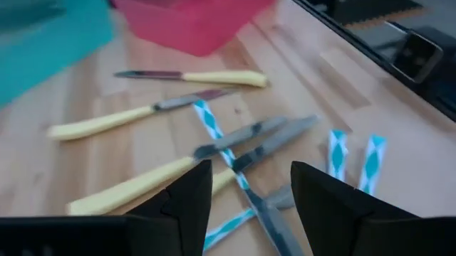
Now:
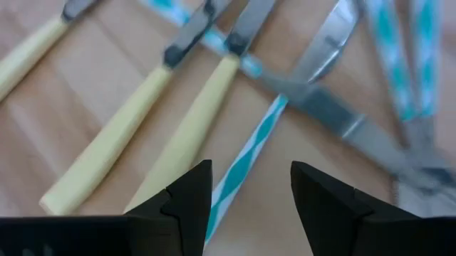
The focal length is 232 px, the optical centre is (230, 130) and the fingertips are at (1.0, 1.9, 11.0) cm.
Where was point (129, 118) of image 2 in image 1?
[156, 177]
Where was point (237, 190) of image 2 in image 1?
out of view
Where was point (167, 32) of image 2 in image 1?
[203, 139]
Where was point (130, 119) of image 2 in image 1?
[156, 178]
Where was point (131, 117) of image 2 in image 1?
[158, 177]
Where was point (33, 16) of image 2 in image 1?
[138, 101]
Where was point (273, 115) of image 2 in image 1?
[241, 218]
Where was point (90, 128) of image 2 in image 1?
[127, 174]
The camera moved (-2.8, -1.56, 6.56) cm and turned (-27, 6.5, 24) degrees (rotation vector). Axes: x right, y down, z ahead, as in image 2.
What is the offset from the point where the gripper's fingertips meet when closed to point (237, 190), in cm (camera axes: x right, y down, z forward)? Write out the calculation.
In image 1: out of view, so can't triangulate
Estimated depth ≈ 12.4 cm
Right of the camera = (x − centre x) × depth / focal length = (237 − 230) × 12.4 / 232 = 0.4 cm
Down from the camera = (y − centre y) × depth / focal length = (190 − 130) × 12.4 / 232 = 3.2 cm
Offset = (right, down, depth) − fingertips = (0.4, 3.2, 12.4) − (1.0, 1.9, 11.0) = (-0.6, 1.3, 1.4) cm
If I closed now, would that point be between the fingertips? maybe
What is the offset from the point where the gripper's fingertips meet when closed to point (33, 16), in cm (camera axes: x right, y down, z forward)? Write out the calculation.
In image 1: (138, 101)
Lens distortion: small
Without the rotation = (138, 101) rotated by (27, -6.5, -24) degrees = (59, 31)
Disparity in x = 59 − 33 = 26 px
Pixels from centre = 59 − 230 = -171 px
Depth = (focal length × move right − pixels from centre × move ahead) / disparity = (232 × (-2.8) − (-171) × 6.56) / 26 = (-649.6 − (-1121.76)) / 26 = 472.16 / 26 = 18.2 cm
Right of the camera ≈ -15.7 cm
Down from the camera ≈ -9.0 cm
Offset = (right, down, depth) − fingertips = (-15.7, -9.0, 18.2) − (1.0, 1.9, 11.0) = (-16.7, -10.9, 7.2) cm
If I closed now, would that point be between the fingertips? no
